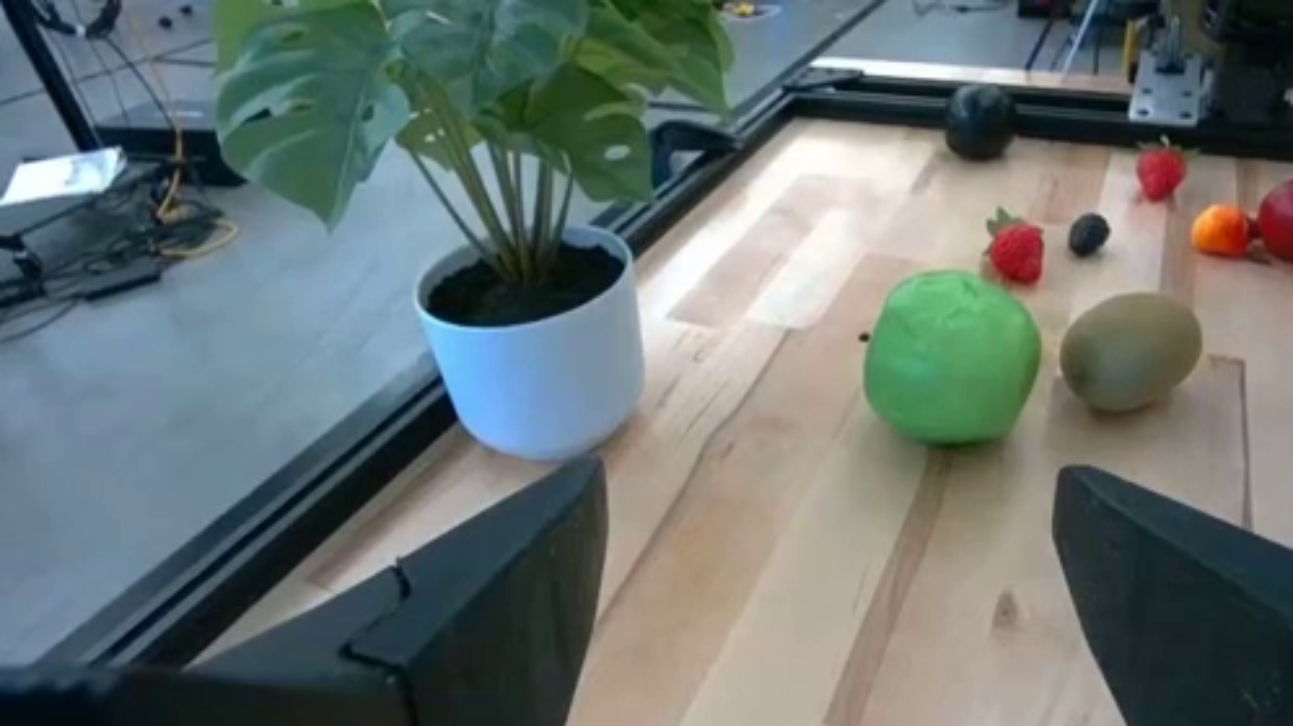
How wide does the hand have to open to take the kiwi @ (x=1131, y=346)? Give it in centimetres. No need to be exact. Around 5 cm, I'd say.
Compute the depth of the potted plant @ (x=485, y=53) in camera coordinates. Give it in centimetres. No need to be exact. It's 27 cm away.
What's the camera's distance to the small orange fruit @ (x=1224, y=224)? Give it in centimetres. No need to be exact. 51 cm or so.
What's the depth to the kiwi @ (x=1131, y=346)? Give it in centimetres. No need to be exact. Roughly 38 cm.
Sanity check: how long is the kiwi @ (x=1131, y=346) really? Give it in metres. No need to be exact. Probably 0.07 m.
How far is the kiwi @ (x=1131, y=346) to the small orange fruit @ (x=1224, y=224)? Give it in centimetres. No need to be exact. It comes to 19 cm.
